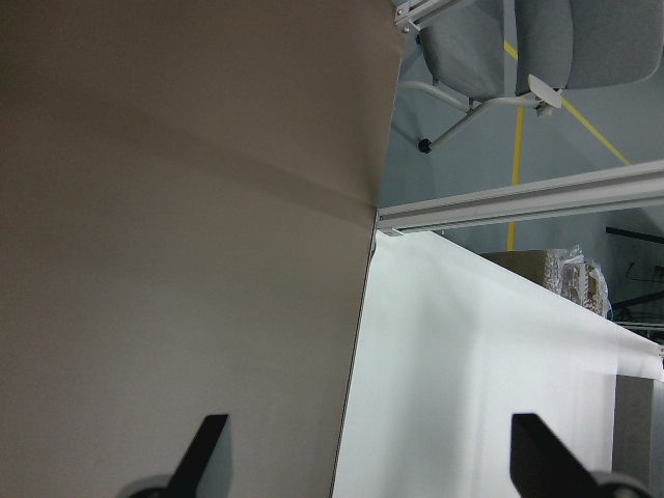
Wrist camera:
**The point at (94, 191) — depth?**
404 mm

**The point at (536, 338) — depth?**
916 mm

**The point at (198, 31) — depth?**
471 mm

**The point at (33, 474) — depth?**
369 mm

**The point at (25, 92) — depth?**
373 mm

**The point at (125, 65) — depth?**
423 mm

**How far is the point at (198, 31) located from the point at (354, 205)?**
261 mm

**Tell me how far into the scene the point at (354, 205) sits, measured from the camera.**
602 mm

